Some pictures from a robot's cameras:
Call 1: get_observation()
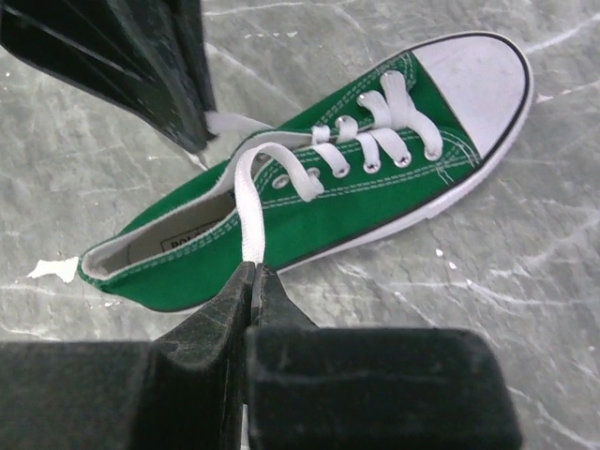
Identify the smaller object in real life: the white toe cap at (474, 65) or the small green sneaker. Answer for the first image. the white toe cap
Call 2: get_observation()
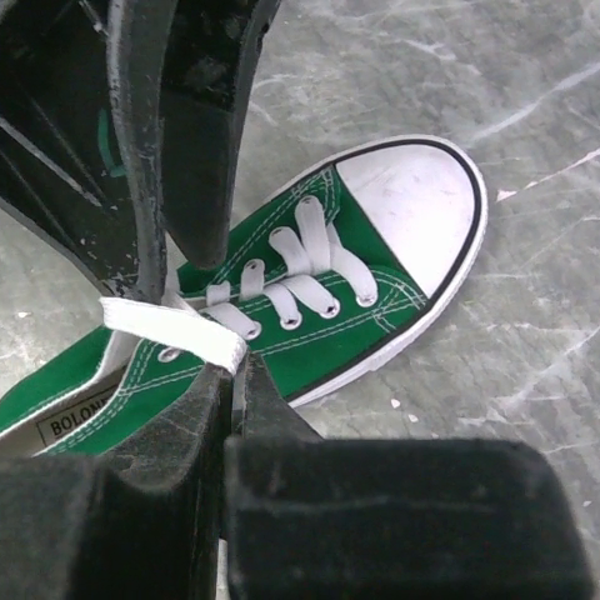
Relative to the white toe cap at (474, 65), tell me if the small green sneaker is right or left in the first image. left
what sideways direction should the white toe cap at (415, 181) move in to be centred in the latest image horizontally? left
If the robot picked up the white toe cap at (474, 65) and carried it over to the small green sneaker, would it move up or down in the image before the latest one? down
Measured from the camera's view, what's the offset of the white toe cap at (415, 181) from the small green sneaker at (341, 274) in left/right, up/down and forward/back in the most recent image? right: 3.2 cm; up: 4.0 cm; forward: 0.5 cm
